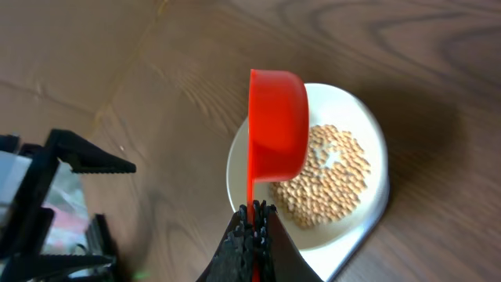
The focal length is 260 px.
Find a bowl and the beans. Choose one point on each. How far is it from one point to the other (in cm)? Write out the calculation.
Bowl: pixel (368, 132), depth ≈ 22.1 cm
Beans: pixel (326, 176), depth ≈ 28.4 cm
Gap in the image plane ≈ 5.1 cm
Depth gap = 28.4 - 22.1 = 6.3 cm
Straight-line distance = √(gap in the image plane² + depth gap²) = √(5.1² + 6.3²) = 8.1 cm
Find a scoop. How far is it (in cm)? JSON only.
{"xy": [276, 129], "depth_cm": 11.0}
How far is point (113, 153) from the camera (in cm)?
73.7
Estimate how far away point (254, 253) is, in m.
0.07
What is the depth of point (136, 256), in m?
0.52
